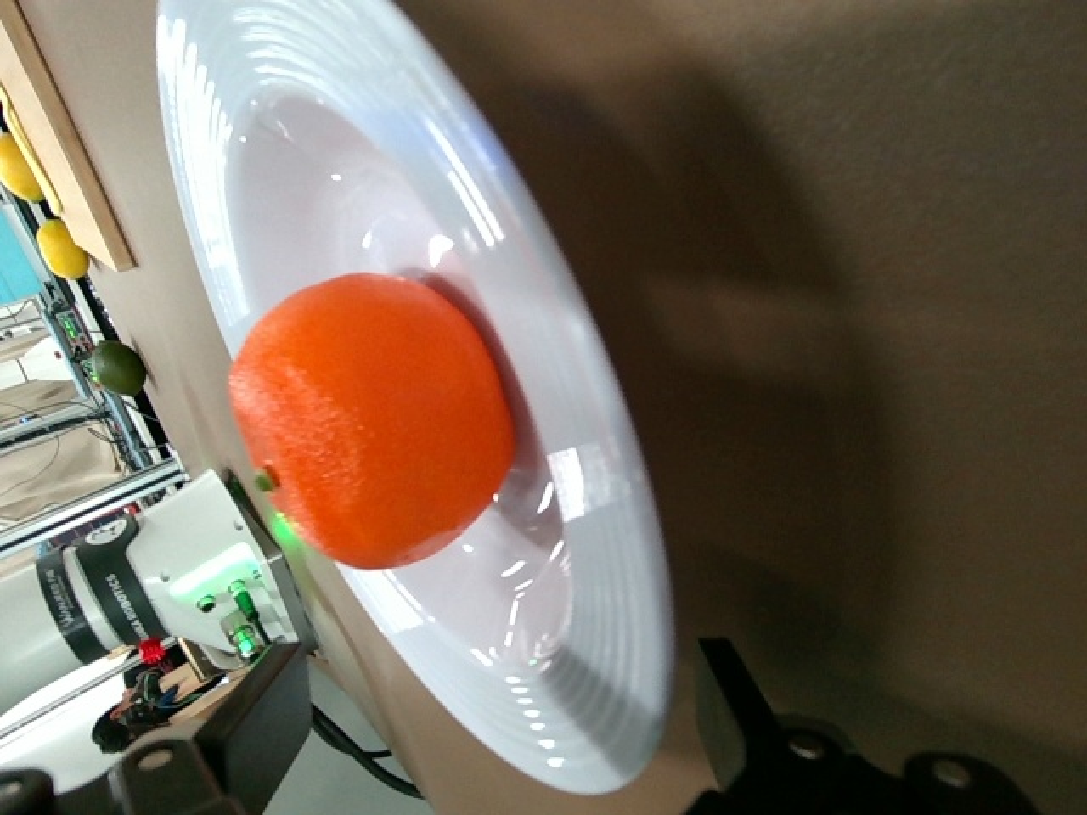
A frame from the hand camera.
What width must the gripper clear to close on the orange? Approx. 5.9 centimetres.
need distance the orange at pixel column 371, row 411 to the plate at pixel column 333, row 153 Approx. 6.6 centimetres.
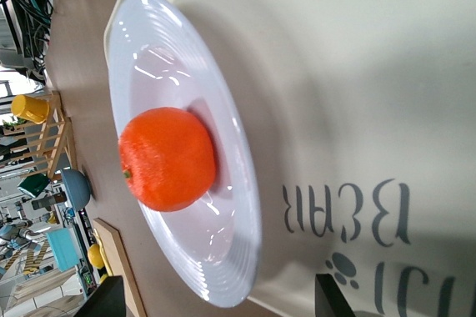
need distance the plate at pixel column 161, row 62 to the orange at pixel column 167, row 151 Approx. 7.6 centimetres.
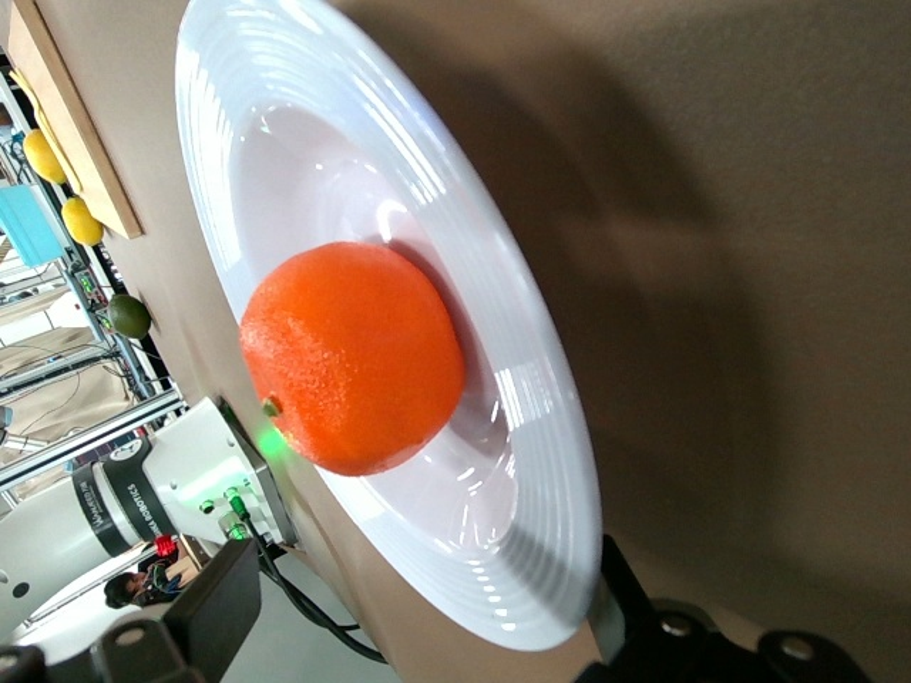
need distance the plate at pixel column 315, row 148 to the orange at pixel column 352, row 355 Approx. 6.8 centimetres.
